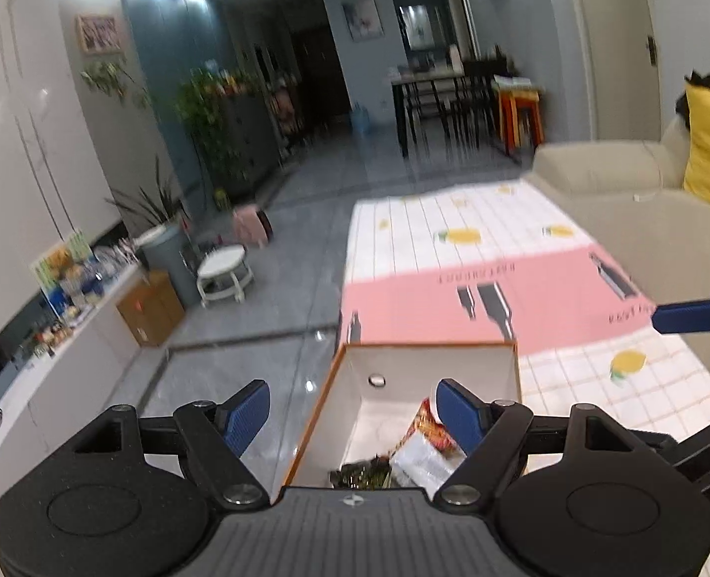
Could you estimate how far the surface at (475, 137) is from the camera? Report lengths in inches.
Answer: 139.7 in
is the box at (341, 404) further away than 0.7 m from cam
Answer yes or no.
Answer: no
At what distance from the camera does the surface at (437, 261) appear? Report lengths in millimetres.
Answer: 779 mm
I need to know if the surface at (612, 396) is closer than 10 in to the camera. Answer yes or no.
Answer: no
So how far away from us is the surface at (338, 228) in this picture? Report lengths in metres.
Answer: 2.099 m
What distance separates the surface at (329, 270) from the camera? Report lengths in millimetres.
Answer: 1698 mm
